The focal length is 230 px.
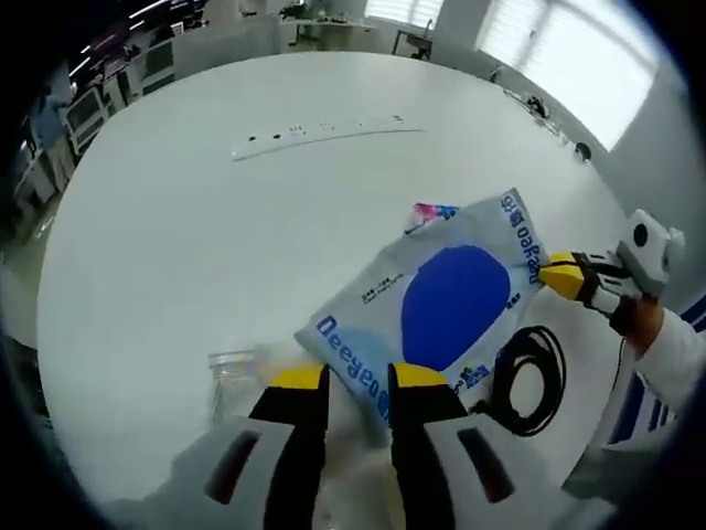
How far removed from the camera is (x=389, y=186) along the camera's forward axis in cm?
24.3

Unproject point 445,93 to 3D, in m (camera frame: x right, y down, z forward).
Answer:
(0.235, -0.465, 0.482)

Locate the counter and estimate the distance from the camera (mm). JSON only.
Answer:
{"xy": [221, 243], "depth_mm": 178}

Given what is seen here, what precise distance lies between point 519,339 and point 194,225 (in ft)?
1.07

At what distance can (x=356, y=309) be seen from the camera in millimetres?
142

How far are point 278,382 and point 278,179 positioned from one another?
7.90 inches

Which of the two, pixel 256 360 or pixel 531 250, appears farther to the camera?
pixel 531 250

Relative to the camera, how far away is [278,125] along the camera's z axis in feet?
0.89

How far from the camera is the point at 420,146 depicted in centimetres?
29.8

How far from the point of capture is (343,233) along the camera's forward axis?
20.4cm

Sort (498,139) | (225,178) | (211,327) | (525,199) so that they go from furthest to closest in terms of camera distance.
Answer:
(498,139) → (525,199) → (225,178) → (211,327)

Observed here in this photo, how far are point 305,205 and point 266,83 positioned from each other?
382 millimetres

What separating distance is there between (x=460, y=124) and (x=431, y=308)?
0.42 m

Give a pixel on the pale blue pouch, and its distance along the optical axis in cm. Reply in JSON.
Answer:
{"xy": [436, 304], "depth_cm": 15.2}

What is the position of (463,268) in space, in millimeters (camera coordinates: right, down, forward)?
(78, 4, 161)

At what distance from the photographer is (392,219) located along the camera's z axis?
0.725 feet

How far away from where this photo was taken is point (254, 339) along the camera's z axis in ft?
0.49

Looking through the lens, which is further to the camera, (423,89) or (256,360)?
(423,89)

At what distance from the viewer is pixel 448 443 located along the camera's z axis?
0.05m
